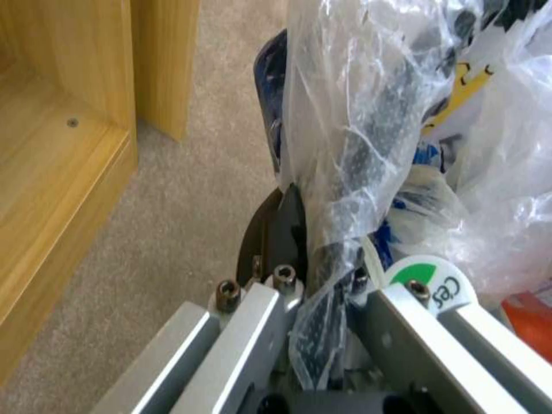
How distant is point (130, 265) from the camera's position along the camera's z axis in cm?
44.1

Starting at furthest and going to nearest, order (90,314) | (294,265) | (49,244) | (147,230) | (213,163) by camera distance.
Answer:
1. (213,163)
2. (147,230)
3. (90,314)
4. (49,244)
5. (294,265)

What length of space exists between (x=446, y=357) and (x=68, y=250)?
0.44 meters

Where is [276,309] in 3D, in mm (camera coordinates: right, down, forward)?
(0, 25, 94)

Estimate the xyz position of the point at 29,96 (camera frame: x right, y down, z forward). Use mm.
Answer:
(-349, -120, 391)

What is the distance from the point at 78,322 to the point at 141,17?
0.34 meters

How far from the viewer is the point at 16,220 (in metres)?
0.33

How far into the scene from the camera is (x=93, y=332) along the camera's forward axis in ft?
1.28

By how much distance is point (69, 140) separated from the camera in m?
0.39

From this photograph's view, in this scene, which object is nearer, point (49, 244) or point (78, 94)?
point (49, 244)

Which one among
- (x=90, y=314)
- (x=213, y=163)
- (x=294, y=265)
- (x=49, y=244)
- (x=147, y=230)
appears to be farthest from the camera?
(x=213, y=163)

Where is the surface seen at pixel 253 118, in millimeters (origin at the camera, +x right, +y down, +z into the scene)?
(-52, -165, 675)

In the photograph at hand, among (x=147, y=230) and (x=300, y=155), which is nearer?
(x=300, y=155)

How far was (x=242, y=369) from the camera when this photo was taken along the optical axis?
7.3cm

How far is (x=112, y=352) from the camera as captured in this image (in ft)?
1.28

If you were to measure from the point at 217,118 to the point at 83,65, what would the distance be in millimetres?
292

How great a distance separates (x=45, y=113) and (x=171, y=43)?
19.2 centimetres

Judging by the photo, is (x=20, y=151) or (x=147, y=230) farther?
(x=147, y=230)

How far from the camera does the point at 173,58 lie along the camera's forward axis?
437 mm

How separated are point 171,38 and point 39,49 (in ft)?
0.56

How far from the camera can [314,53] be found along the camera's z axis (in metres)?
0.12

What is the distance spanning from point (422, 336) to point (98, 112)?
47.5 centimetres

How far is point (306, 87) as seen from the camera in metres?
0.13
